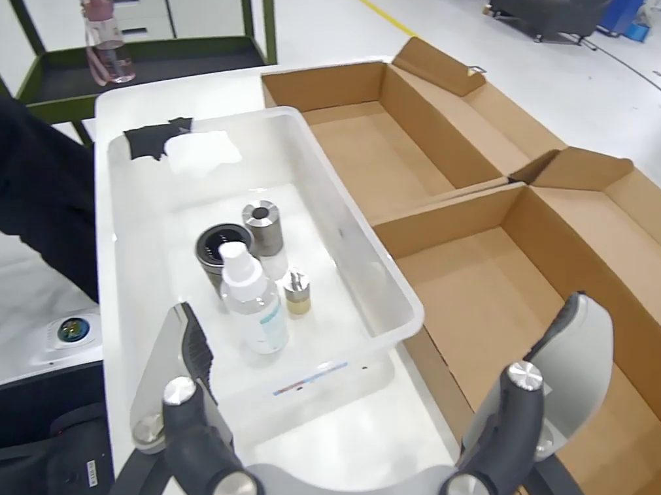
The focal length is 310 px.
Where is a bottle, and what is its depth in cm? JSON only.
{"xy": [252, 304], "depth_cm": 22.2}
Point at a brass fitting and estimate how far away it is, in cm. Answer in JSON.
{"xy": [296, 292], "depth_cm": 29.0}
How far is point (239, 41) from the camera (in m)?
0.996
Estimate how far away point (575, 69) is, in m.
2.486
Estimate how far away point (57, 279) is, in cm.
91.0
